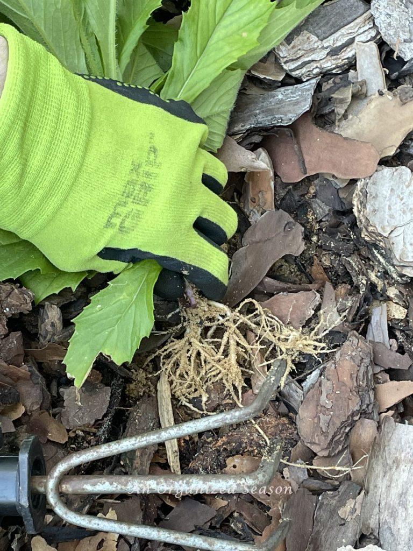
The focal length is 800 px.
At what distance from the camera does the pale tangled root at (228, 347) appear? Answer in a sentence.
I'd say 49.3 cm.
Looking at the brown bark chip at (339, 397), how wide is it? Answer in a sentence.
I'd estimate 3.7 cm.
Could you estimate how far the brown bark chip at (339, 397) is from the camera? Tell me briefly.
Maybe 45.8 cm.
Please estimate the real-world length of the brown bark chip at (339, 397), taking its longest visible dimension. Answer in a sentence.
I make the brown bark chip at (339, 397) about 7.0 cm.
